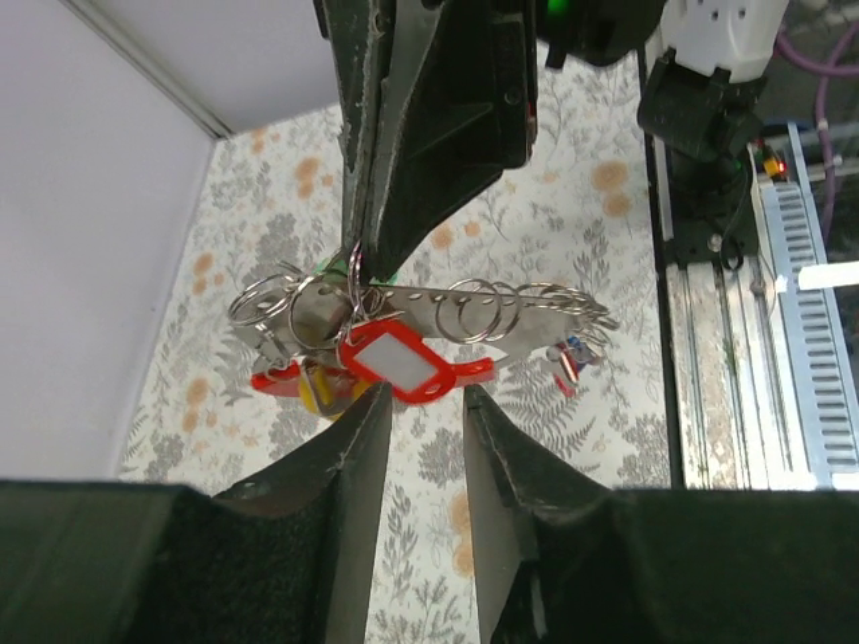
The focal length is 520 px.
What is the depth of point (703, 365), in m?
0.463
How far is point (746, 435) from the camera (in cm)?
42.8
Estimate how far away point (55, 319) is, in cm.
68.6
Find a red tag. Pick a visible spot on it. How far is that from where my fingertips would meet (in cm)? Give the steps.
Where the fingertips would meet: at (419, 394), depth ≈ 14.9 cm
Red tag: at (389, 352), depth ≈ 15.0 cm
Forward = object depth − fingertip depth = 15.0 − 14.9 = 0.1 cm
Right of the fingertips ≈ -0.8 cm
Down from the fingertips ≈ -1.2 cm
Straight-line distance = √(forward² + right² + down²) = √(0.1² + (-0.8)² + (-1.2)²) = 1.4 cm
